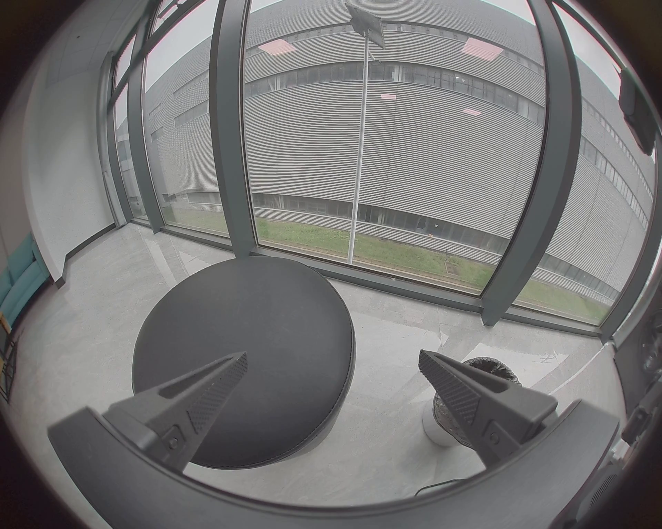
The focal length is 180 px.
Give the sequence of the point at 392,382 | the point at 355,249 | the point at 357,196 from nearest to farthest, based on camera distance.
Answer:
the point at 392,382
the point at 357,196
the point at 355,249

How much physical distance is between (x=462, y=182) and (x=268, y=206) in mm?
952

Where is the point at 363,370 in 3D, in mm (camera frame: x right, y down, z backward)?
(113, 366, -563)

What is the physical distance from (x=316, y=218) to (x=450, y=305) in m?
0.807

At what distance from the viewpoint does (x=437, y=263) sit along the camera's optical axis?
0.794 metres

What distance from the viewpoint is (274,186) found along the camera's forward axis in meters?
0.857

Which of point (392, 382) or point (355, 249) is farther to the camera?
point (355, 249)

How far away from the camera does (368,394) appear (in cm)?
49.5

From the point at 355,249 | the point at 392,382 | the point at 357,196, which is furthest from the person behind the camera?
the point at 355,249

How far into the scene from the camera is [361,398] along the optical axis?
1.587ft

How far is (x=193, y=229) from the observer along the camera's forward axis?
129.1cm

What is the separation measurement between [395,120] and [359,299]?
0.782m

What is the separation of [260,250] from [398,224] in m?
0.809

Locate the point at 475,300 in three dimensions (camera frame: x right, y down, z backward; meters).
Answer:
(0.749, 0.179, -0.759)

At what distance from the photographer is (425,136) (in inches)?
21.14

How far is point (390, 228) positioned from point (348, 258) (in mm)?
284

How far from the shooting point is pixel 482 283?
0.745 meters

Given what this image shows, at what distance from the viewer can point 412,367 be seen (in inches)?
22.23

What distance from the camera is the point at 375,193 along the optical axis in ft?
2.402

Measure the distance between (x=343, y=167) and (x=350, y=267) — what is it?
49.6cm

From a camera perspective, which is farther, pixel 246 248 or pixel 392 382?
pixel 246 248

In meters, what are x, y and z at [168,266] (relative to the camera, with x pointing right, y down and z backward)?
(-1.123, 0.006, -0.961)
